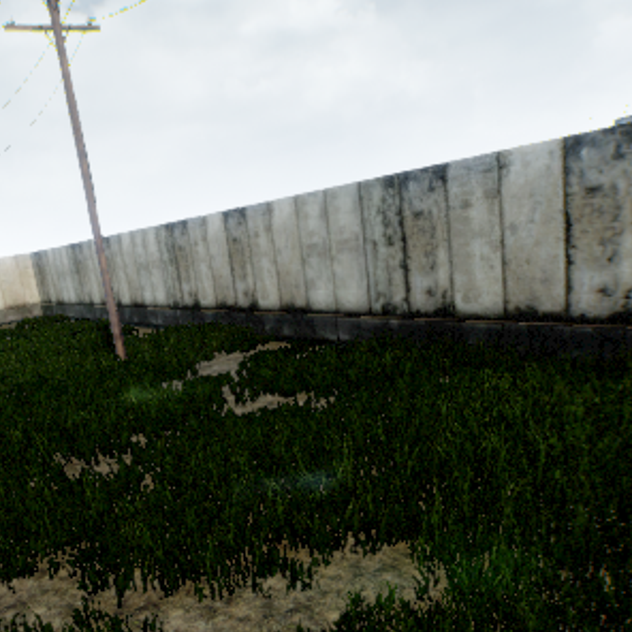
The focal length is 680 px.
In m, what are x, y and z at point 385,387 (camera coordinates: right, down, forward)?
(1.13, 1.25, 11.74)

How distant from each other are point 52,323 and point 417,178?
23.9 m

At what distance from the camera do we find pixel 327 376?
12.8 meters

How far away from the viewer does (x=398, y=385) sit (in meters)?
11.2

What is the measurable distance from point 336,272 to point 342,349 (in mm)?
2179

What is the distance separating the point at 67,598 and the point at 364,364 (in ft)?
27.0

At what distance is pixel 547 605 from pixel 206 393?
8684mm

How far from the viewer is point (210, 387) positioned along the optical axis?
1387cm

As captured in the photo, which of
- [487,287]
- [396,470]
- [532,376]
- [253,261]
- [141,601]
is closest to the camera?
[141,601]

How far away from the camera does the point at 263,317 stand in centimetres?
2001

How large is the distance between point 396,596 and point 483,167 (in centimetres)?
940

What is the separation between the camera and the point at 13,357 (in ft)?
67.1

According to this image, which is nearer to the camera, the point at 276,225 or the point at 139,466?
the point at 139,466

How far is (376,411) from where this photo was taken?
35.8 ft

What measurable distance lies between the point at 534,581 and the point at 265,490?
342 centimetres

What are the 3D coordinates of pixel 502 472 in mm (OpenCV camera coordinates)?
(1965, 1706, 7480)

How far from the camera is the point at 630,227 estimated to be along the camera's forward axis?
11.5 meters

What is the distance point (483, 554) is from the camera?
6.13 meters

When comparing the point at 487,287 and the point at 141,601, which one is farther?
the point at 487,287

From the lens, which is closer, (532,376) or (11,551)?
(11,551)

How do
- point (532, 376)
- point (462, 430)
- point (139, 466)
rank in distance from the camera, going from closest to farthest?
point (462, 430) → point (139, 466) → point (532, 376)

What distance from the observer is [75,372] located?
16829 millimetres

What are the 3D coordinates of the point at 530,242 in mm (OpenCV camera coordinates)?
(3602, -1157, 12838)
